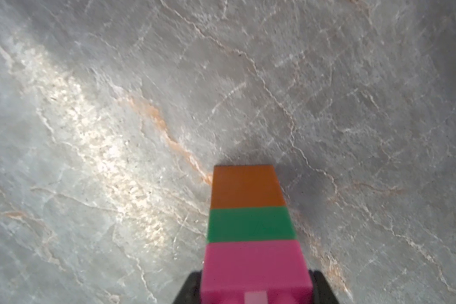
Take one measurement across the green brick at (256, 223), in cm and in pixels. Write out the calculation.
Actual size ≈ 2.9 cm
Opposite edges: (208, 225), (291, 222)
Apparent size = √((291 − 208)² + (225 − 222)²) = 83 px
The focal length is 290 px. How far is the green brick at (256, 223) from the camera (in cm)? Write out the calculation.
Depth = focal length × actual size ÷ apparent size = 290 × 2.9 ÷ 83 = 10.1 cm
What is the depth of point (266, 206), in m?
0.113
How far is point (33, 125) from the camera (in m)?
0.138
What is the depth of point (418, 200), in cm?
16.8
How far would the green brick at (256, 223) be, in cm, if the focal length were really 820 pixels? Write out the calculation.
Depth = focal length × actual size ÷ apparent size = 820 × 2.9 ÷ 83 = 28.7 cm
